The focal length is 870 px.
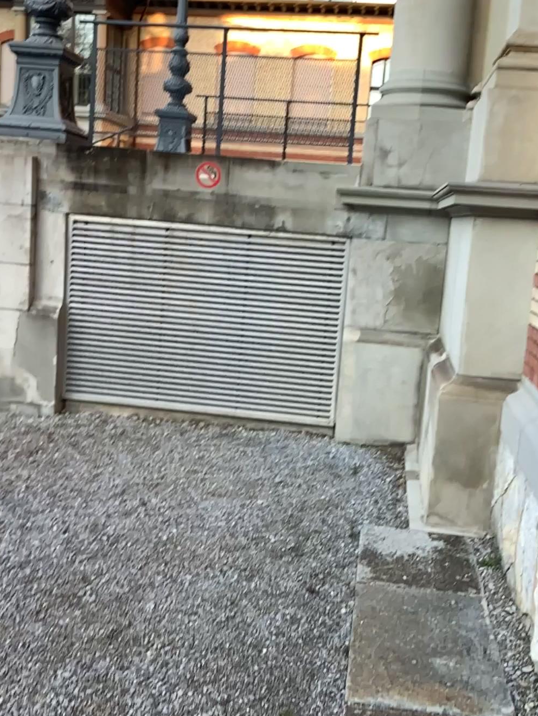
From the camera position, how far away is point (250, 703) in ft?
10.1

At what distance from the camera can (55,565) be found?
4.11 metres

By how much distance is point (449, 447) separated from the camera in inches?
191

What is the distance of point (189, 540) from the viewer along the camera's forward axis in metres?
4.54

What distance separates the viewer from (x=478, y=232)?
16.0ft

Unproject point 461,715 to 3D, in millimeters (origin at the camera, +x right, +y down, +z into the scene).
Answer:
(661, 1226, 3023)

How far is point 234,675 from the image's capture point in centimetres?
324

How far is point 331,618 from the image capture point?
376cm

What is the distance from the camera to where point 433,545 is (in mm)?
4604

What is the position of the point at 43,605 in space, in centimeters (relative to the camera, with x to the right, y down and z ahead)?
(-95, 104, 368)

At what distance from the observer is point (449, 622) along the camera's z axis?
371 cm
